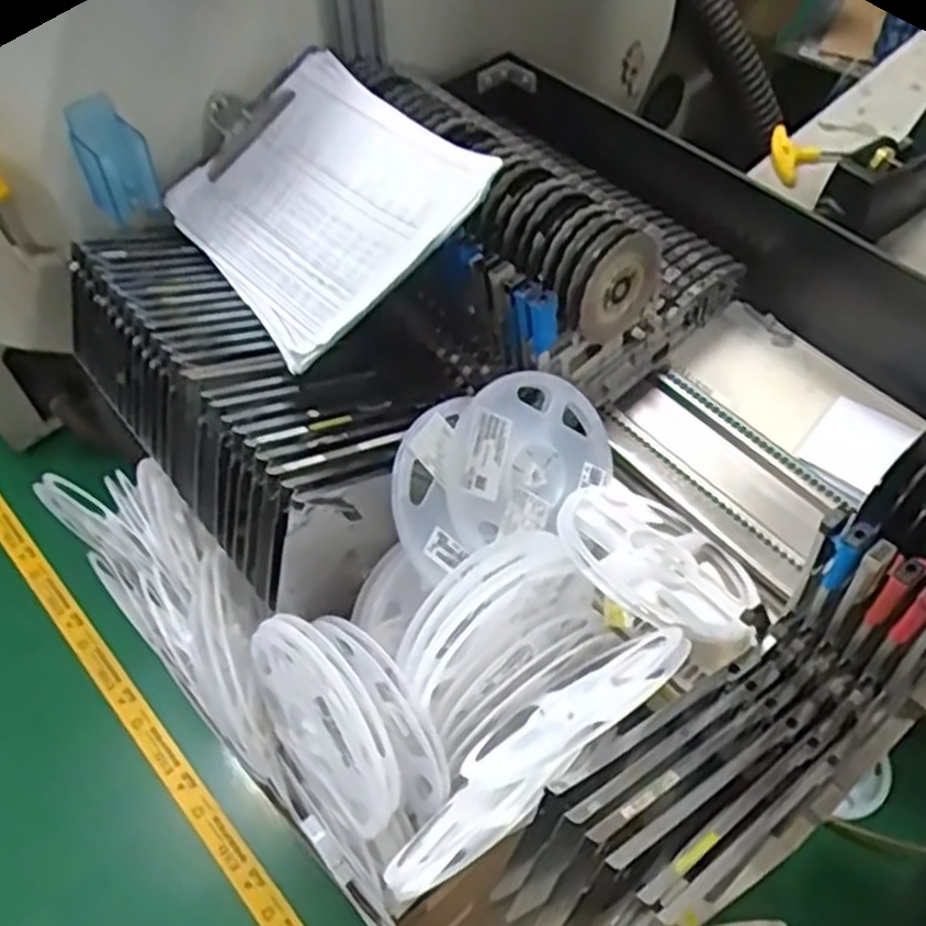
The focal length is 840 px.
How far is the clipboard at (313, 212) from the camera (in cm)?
76.3
